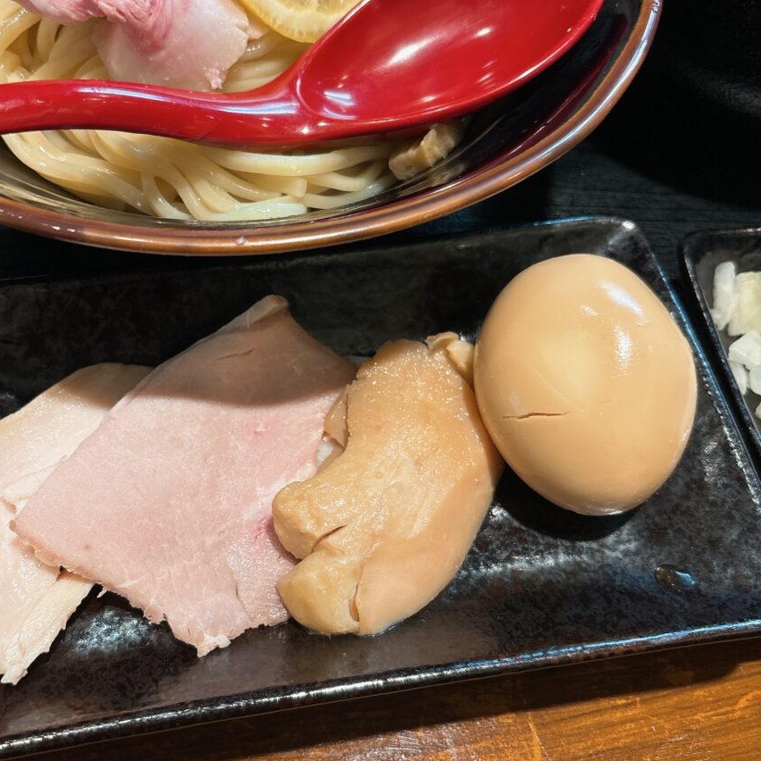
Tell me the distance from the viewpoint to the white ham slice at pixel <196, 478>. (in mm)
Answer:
about 229mm
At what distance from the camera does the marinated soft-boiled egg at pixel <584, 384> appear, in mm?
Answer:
about 210mm
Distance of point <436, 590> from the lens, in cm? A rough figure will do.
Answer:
about 22cm
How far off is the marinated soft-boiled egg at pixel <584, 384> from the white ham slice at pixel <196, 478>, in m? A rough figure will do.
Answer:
about 0.08m
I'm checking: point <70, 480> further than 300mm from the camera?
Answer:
no
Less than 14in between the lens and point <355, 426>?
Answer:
yes
